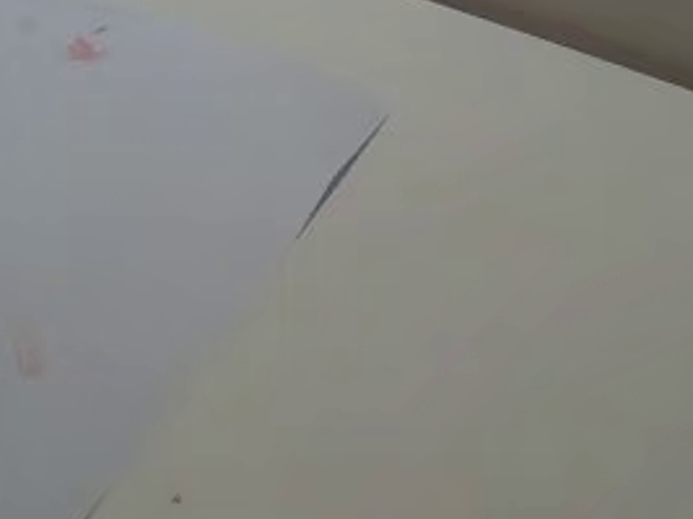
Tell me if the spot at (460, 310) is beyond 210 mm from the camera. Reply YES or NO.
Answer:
YES
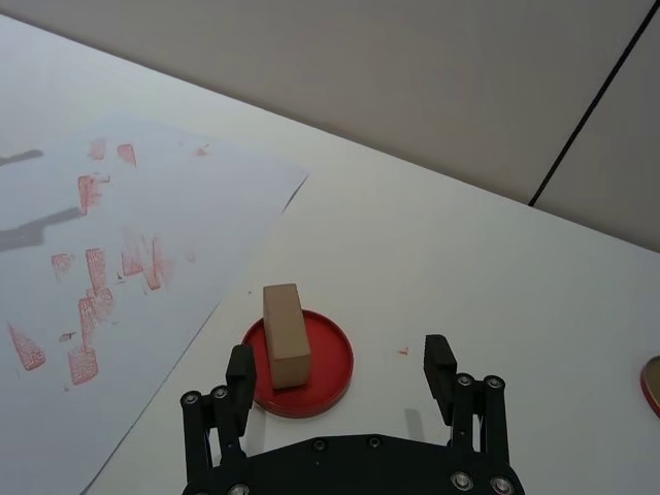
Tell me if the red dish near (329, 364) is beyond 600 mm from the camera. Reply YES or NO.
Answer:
NO
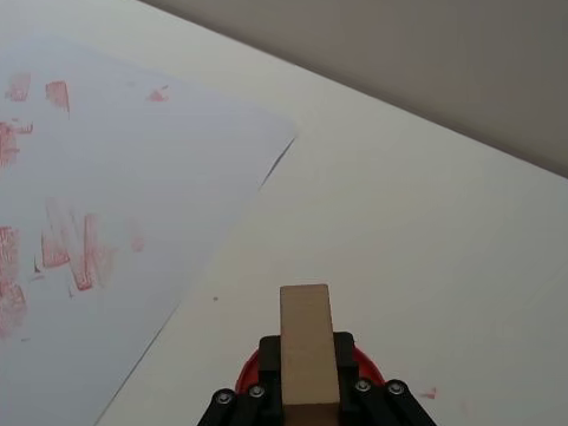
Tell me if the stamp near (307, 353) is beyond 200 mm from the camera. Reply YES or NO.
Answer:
NO
